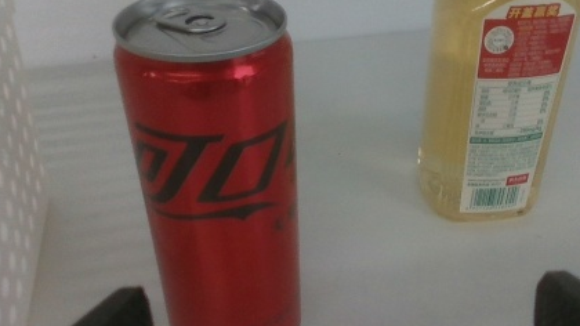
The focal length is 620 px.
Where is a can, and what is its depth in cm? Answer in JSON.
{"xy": [203, 39], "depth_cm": 18.4}
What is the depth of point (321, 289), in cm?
30.3
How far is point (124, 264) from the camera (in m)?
0.321
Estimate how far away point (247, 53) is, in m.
0.180
